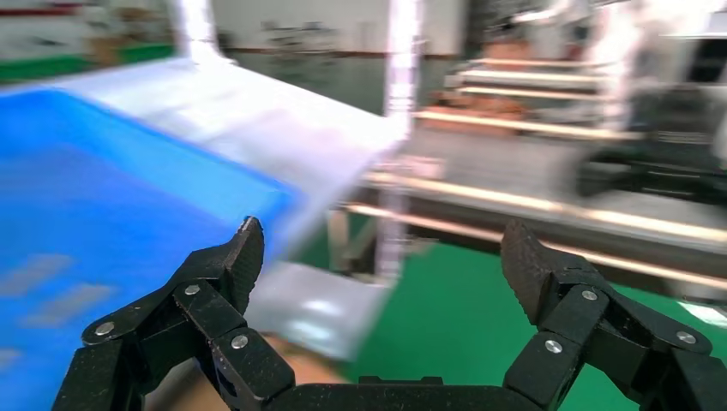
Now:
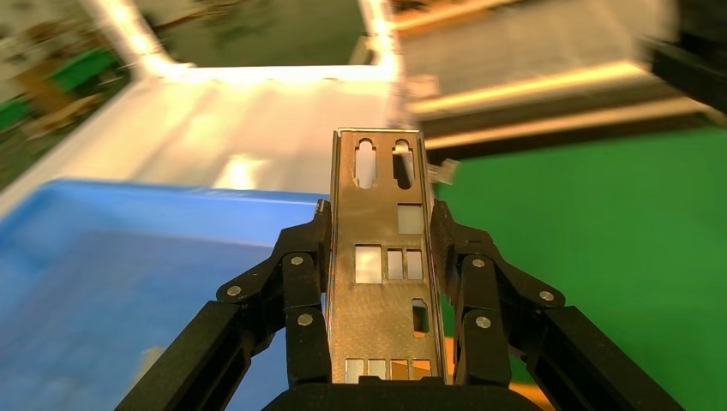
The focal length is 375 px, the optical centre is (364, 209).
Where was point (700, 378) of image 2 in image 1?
out of view
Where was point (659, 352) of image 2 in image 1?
out of view
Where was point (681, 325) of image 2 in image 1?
out of view
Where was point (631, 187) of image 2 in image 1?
hidden
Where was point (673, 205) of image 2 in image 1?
hidden
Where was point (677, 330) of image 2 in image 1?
out of view
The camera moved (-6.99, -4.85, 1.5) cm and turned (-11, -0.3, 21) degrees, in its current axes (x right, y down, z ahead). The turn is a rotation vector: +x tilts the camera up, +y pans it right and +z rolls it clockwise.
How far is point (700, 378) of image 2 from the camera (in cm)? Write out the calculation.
In image 1: out of view, so can't triangulate
Depth by eye ≈ 43.1 cm
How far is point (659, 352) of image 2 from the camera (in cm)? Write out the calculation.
In image 1: out of view, so can't triangulate
Depth by eye ≈ 46.1 cm
